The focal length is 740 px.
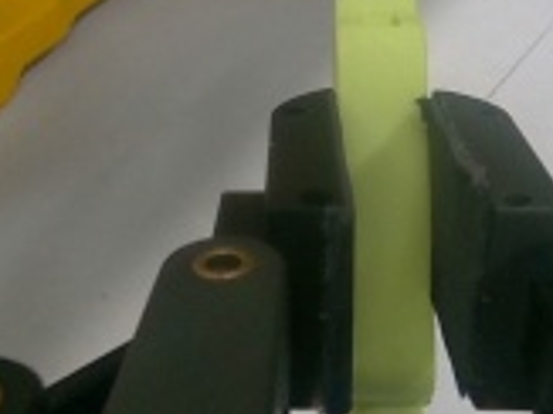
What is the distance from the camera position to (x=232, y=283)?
0.253ft

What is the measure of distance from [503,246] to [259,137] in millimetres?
155

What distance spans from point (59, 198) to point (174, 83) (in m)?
0.053

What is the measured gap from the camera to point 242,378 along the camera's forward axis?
0.210 ft

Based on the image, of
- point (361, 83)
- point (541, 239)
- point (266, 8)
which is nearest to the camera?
point (541, 239)

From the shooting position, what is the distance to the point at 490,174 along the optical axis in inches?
3.52

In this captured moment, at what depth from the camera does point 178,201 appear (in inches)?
8.69

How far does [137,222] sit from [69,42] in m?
0.074

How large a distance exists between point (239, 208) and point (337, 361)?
0.078ft

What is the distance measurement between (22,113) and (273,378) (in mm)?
194

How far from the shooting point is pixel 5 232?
0.216 meters

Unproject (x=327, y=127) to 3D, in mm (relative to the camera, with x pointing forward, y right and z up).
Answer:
(106, 7, 11)

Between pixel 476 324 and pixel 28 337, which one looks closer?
pixel 476 324

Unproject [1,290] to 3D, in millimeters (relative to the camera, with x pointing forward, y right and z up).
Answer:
(207, -75, -23)

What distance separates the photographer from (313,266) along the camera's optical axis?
86 mm

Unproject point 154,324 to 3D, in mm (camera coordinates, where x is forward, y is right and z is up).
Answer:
(71, -12, -11)

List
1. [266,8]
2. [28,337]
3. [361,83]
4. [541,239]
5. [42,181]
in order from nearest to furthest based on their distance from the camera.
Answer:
[541,239]
[361,83]
[28,337]
[42,181]
[266,8]

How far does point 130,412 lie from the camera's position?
0.060 m

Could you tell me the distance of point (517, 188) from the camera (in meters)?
0.086

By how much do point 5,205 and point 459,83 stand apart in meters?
0.148

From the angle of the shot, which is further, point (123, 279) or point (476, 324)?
point (123, 279)

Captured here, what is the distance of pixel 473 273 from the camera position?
3.43 inches

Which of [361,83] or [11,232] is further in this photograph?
[11,232]
